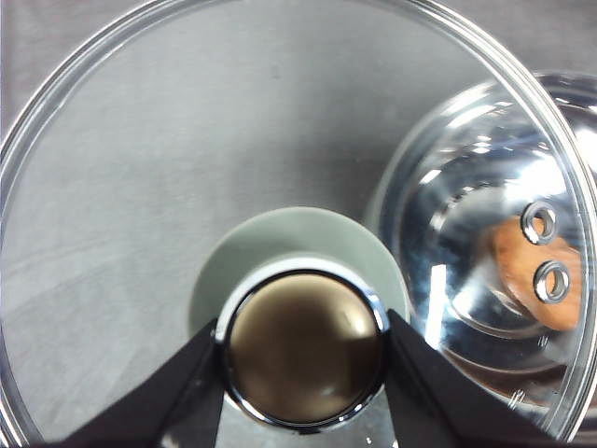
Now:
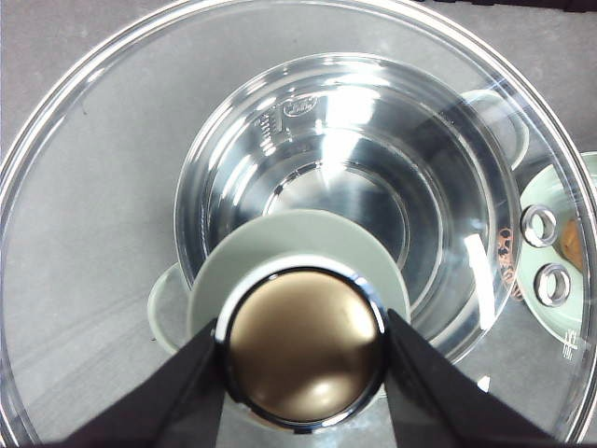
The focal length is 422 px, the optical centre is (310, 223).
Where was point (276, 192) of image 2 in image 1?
[457, 197]
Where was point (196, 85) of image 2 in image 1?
[390, 74]
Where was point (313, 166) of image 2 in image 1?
[504, 183]
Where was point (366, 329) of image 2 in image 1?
moved
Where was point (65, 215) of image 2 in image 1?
[241, 168]
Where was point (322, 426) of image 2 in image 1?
moved
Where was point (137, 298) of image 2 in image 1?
hidden
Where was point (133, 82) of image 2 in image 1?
[331, 58]
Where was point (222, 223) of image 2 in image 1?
[404, 217]
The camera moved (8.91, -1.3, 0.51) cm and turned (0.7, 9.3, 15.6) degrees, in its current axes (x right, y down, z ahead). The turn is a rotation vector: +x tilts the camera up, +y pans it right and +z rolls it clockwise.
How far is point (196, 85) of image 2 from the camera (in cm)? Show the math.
Same point in image 1: (390, 74)
Lens distortion: small
Corrected for the turn = (390, 74) rotated by (-0.7, -9.3, -15.6) degrees = (280, 75)
Disparity in x = 280 - 196 = 84 px
Pixels from centre = 280 - 310 = -30 px
Depth = (focal length * move right - pixels from centre * move ahead) / disparity = (422 * 8.91 - (-30) * 0.51) / 84 = (3760.02 - (-15.3)) / 84 = 3775.32 / 84 = 44.9 cm
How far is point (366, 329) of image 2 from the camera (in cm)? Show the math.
Same point in image 1: it moved, so can't triangulate
Depth ≈ 10.5 cm
